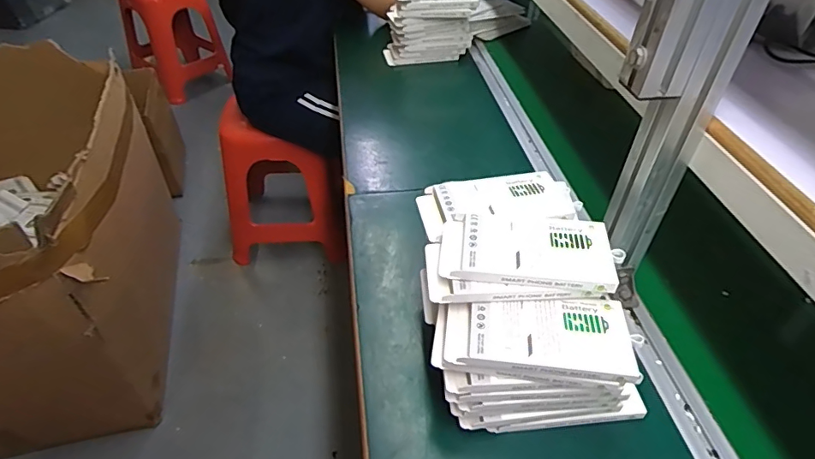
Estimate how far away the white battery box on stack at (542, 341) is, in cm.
41.8
